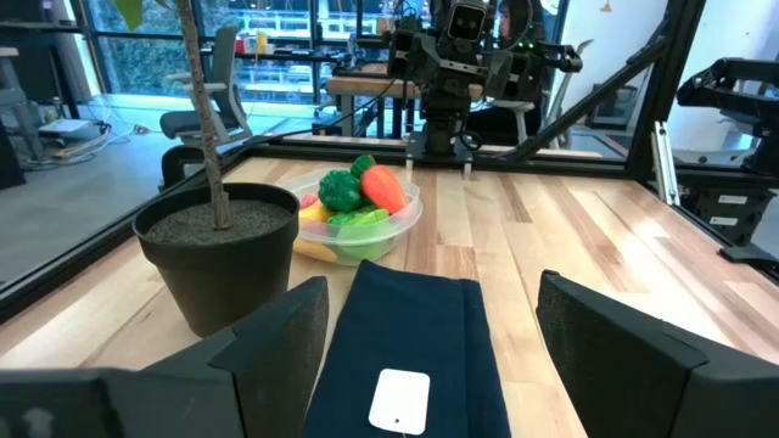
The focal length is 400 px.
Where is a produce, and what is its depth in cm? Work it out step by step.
Location: (338, 195)
Endpoints: (340, 170), (340, 211)
Size in pixels = 211 − 170 = 41 px
Real size ≈ 4.9 cm
Depth = focal length × real size / size in pixels = 400 × 4.9 / 41 = 47.8 cm
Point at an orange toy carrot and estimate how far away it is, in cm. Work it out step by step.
Location: (380, 184)
Endpoints: (365, 170), (402, 207)
Size in pixels = √((402 − 365)² + (207 − 170)²) = 52 px
Real size ≈ 6.0 cm
Depth = focal length × real size / size in pixels = 400 × 6.0 / 52 = 46.2 cm
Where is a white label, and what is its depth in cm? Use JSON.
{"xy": [726, 200], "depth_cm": 71.7}
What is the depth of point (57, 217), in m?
2.51
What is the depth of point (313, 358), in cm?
9.1
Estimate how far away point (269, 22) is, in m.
4.09
